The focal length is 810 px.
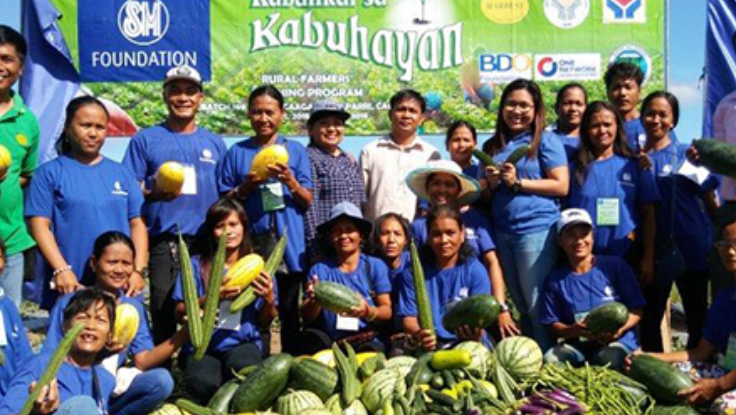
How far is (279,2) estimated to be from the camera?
39.6ft

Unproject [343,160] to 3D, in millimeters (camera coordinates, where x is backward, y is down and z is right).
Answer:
(-6742, -390, -199)

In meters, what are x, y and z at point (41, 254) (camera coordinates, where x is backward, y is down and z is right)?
(-5.74, 0.33, -2.26)

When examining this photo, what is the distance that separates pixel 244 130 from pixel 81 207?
6.82 meters

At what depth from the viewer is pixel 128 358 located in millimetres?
6062

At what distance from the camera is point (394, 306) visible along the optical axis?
6284 millimetres

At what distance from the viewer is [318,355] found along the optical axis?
5611 millimetres

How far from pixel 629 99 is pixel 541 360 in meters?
2.57

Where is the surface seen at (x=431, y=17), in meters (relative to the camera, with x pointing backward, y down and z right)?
(-11.94, -2.79, 0.93)

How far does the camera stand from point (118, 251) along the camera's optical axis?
514 cm

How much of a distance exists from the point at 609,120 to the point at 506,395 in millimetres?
2529

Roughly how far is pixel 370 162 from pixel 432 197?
0.81 metres

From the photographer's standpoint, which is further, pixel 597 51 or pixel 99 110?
pixel 597 51

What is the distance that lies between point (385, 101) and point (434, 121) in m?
0.80

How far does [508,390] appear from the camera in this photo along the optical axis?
489cm

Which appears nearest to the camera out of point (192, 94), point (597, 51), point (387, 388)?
point (387, 388)

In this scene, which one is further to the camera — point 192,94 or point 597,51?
point 597,51

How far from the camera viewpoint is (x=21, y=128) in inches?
214

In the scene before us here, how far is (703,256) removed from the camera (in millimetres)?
6291

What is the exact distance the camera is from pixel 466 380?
16.6 feet

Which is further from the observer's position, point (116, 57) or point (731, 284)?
point (116, 57)

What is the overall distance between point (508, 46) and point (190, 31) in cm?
464

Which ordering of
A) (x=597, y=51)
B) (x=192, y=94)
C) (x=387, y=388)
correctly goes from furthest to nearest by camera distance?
(x=597, y=51) → (x=192, y=94) → (x=387, y=388)
